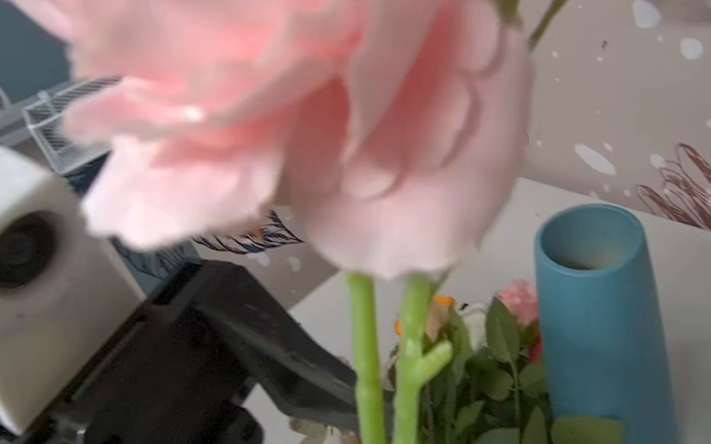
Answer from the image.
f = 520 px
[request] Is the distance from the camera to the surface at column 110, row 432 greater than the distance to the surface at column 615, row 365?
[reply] no
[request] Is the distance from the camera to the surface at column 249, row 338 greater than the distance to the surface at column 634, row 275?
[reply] no
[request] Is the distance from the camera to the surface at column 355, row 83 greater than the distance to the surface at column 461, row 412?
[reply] no
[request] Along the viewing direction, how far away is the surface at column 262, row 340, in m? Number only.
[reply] 0.176
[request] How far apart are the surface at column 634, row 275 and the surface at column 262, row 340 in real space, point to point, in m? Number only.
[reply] 0.251
